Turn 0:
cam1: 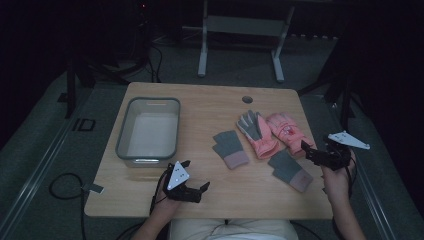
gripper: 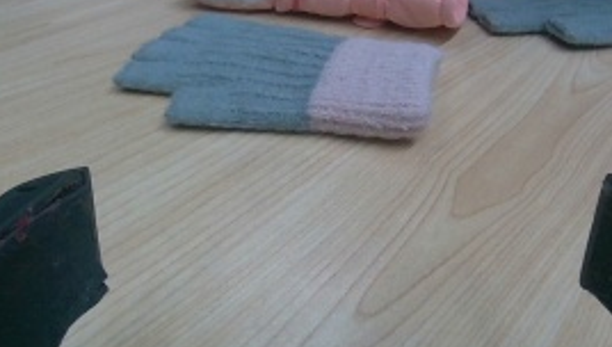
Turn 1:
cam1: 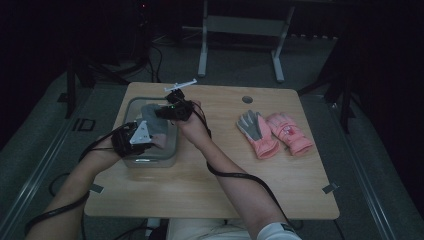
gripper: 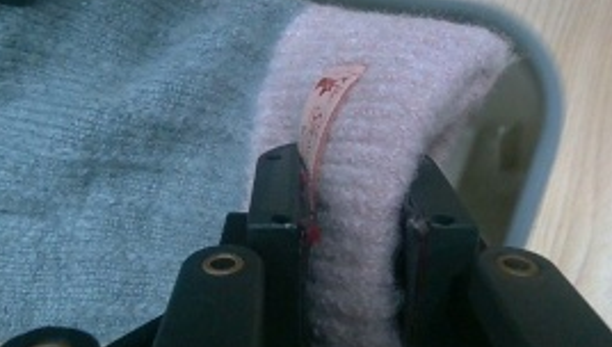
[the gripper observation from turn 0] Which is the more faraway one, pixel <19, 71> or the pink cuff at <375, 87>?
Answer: pixel <19, 71>
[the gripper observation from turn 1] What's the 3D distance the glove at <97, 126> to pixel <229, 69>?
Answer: 4.0 centimeters
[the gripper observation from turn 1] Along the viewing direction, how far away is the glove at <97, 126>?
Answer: 13.1 centimeters
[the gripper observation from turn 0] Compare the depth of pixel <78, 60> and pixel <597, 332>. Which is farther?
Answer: pixel <78, 60>
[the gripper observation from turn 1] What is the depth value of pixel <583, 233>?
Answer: 19.7 centimeters
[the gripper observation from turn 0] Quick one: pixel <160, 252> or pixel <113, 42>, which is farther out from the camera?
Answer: pixel <113, 42>
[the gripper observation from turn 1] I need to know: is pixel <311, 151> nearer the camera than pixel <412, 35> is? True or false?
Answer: true
